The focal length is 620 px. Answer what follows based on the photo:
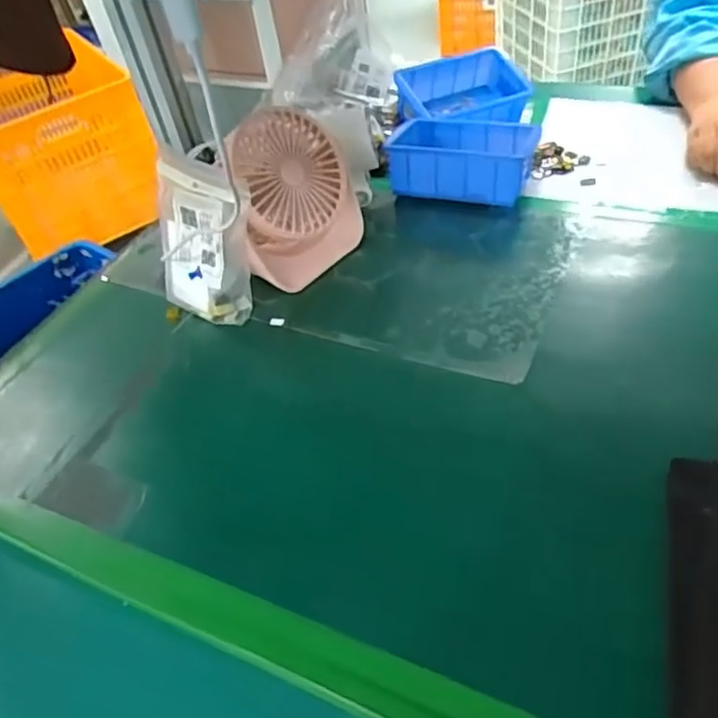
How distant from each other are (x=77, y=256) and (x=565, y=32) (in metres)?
1.528

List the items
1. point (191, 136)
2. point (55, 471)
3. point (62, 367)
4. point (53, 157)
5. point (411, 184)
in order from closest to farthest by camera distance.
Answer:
point (55, 471)
point (62, 367)
point (411, 184)
point (191, 136)
point (53, 157)

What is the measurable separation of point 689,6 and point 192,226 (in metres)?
0.631

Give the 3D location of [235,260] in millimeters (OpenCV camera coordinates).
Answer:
(-104, -83, 520)

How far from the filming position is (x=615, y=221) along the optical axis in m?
0.570

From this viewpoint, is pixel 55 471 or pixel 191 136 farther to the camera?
pixel 191 136

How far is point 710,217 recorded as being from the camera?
575mm

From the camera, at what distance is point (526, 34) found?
1.958m

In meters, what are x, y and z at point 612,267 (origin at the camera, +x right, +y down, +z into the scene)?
(0.221, -0.080, 0.538)

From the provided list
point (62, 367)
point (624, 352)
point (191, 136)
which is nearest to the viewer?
point (624, 352)

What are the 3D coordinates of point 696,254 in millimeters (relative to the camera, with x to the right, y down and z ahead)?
(298, -92, 545)

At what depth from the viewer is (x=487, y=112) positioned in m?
0.718

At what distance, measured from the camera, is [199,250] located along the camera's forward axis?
1.731 ft

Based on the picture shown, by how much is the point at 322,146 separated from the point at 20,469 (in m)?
0.376

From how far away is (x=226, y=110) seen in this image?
2.473 ft

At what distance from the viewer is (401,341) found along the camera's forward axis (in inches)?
20.09

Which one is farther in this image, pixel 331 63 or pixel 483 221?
pixel 331 63

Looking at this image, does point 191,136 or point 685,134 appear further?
point 191,136

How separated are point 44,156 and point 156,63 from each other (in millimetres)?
1156

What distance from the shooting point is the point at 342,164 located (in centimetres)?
56.7

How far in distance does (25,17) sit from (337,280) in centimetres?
34.3

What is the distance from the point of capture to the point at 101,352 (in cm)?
58.6

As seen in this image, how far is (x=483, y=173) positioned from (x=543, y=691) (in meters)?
0.444
